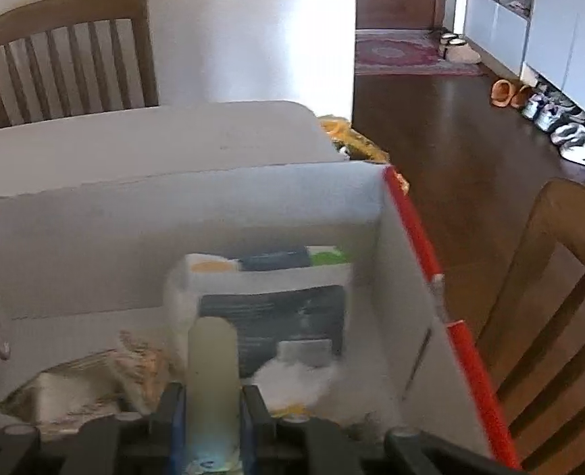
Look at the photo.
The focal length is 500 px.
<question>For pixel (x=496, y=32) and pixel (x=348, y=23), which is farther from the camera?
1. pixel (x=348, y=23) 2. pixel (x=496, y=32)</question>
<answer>2</answer>
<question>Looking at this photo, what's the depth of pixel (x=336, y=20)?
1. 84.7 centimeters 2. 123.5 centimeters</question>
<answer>2</answer>
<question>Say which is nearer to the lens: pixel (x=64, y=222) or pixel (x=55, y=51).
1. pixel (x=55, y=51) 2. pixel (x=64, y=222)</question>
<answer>2</answer>
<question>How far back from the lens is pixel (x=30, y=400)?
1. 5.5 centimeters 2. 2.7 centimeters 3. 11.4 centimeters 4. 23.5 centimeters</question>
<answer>4</answer>
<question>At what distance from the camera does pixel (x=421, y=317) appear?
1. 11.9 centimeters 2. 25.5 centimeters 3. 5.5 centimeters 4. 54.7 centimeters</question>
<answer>2</answer>
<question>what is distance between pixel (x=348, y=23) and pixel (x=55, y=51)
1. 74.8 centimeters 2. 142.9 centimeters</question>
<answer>1</answer>
